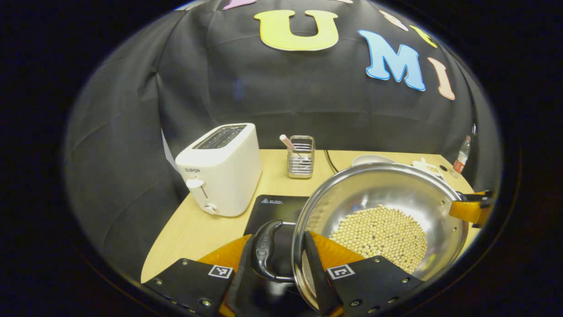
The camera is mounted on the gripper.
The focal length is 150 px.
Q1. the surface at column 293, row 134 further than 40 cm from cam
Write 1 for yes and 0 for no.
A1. 1

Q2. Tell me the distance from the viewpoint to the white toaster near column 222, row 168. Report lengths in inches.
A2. Around 9.6 in.

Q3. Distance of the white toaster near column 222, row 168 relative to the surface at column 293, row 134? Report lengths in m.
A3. The distance is about 0.423 m.

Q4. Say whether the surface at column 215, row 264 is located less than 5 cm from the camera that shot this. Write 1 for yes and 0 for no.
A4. 0

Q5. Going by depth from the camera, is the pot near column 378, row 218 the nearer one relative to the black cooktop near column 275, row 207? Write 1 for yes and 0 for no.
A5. 1

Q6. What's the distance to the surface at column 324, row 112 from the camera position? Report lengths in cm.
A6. Around 54.7 cm.

